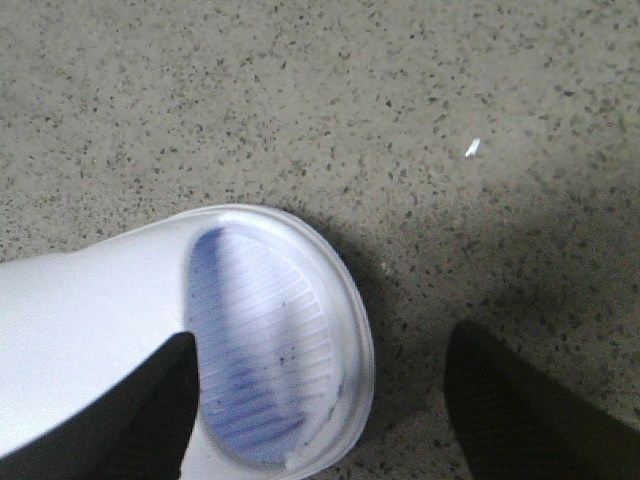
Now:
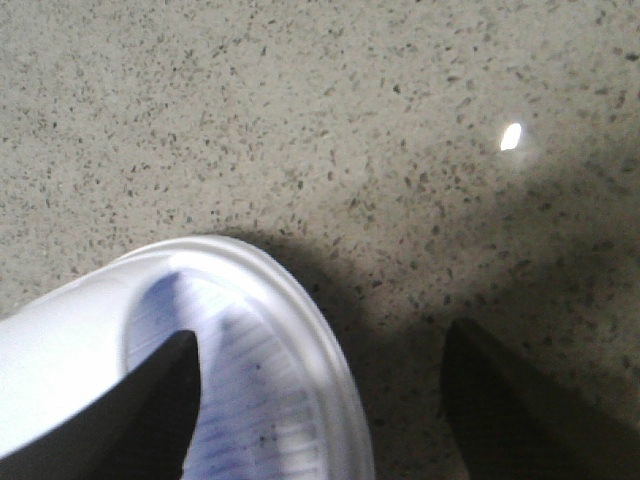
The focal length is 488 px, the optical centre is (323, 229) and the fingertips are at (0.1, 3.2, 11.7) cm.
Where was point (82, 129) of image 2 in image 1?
[119, 115]
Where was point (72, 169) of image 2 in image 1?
[107, 148]
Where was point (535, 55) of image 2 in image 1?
[497, 85]
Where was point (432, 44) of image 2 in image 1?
[419, 71]
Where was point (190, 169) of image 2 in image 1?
[212, 154]
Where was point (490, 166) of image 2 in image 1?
[455, 168]
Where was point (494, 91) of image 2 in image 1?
[464, 111]
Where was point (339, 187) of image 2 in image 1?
[335, 176]
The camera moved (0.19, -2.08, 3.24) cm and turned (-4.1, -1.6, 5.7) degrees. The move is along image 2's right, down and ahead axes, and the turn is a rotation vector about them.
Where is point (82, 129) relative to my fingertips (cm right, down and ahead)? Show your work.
Same point in image 1: (119, 115)
Lens distortion: small
With the camera's turn undone = (119, 115) rotated by (4.1, 1.6, -5.7) degrees = (119, 100)
Parallax in x = 119 - 82 = 37 px
Pixels from centre = 119 - 323 = -204 px
Depth = (focal length * move right - pixels from centre * move ahead) / parallax = (488 * 0.19 - (-204) * 3.24) / 37 = (92.72 - (-660.96)) / 37 = 753.68 / 37 = 20.4 cm
Right of the camera = (x - centre x) * depth / focal length = (82 - 323) * 20.4 / 488 = -10.1 cm
Down from the camera = (y - centre y) * depth / focal length = (129 - 229) * 20.4 / 488 = -4.2 cm
Offset = (right, down, depth) - fingertips = (-10.1, -4.2, 20.4) - (0.1, 3.2, 11.7) = (-10.2, -7.4, 8.7) cm
Between the fingers? no
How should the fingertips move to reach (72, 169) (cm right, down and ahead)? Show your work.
Same point in image 1: (107, 148)
Lens distortion: small
With the camera's turn undone = (107, 148) rotated by (4.1, 1.6, -5.7) degrees = (112, 134)
Parallax in x = 112 - 72 = 40 px
Pixels from centre = 112 - 323 = -211 px
Depth = (focal length * move right - pixels from centre * move ahead) / parallax = (488 * 0.19 - (-211) * 3.24) / 40 = (92.72 - (-683.64)) / 40 = 776.36 / 40 = 19.4 cm
Right of the camera = (x - centre x) * depth / focal length = (72 - 323) * 19.4 / 488 = -10.0 cm
Down from the camera = (y - centre y) * depth / focal length = (169 - 229) * 19.4 / 488 = -2.4 cm
Offset = (right, down, depth) - fingertips = (-10.0, -2.4, 19.4) - (0.1, 3.2, 11.7) = (-10.1, -5.6, 7.7) cm
Between the fingers? no
